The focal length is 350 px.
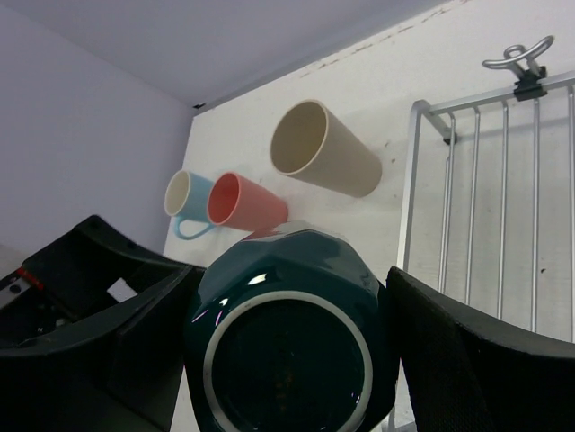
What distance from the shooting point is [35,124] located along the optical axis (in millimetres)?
677

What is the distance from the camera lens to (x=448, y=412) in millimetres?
79

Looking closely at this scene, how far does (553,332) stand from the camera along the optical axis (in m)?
0.291

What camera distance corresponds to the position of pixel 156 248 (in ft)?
2.758

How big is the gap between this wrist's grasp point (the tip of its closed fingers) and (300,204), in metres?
0.389

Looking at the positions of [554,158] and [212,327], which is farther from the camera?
[554,158]

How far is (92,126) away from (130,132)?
79 mm

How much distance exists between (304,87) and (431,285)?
15.55 inches

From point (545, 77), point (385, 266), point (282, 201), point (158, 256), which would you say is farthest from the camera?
point (282, 201)

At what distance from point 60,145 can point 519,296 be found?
811 mm

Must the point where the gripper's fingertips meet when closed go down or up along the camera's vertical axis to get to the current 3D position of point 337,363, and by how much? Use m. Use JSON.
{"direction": "down", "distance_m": 0.020}

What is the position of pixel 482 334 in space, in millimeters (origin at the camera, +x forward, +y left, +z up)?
(71, -38, -23)

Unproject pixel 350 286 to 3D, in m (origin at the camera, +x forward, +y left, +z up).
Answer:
(0.097, -0.015, -0.018)

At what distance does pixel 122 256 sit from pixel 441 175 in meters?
0.328

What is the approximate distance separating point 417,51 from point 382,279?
0.972ft

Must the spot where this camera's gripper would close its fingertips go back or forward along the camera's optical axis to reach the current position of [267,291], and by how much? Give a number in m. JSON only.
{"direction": "back", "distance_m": 0.056}

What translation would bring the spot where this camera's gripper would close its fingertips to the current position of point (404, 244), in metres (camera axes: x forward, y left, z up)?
(0.148, -0.094, -0.001)

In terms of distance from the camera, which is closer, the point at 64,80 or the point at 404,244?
the point at 404,244

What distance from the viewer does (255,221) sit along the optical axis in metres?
0.504

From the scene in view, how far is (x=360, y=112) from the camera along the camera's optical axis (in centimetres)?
49.7

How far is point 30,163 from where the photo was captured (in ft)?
2.201

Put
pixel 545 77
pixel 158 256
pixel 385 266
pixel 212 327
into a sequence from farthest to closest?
pixel 385 266 > pixel 545 77 > pixel 158 256 > pixel 212 327

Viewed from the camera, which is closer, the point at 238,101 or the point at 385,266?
the point at 385,266

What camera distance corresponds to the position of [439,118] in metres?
0.358

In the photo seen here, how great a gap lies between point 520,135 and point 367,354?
34.5 cm

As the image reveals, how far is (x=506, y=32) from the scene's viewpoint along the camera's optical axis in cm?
38.0

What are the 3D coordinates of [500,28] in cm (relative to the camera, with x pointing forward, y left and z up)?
(38.5, -22.7, 21.3)
